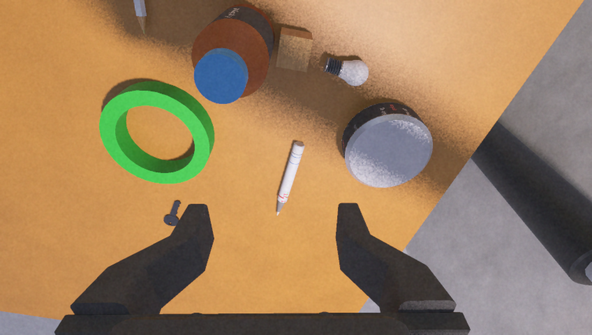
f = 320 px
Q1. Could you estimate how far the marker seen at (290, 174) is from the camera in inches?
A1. about 13.8 inches

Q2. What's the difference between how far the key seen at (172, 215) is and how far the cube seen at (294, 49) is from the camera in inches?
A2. about 5.4 inches

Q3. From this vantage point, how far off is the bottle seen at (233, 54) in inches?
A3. about 7.3 inches

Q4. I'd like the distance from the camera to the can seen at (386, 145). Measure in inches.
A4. about 11.9 inches

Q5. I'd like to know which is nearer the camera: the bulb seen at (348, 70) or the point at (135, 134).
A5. the bulb seen at (348, 70)

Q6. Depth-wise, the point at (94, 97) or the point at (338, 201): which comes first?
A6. the point at (94, 97)

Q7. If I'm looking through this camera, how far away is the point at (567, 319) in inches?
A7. about 19.0 inches

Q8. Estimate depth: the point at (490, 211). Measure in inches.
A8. about 26.7 inches

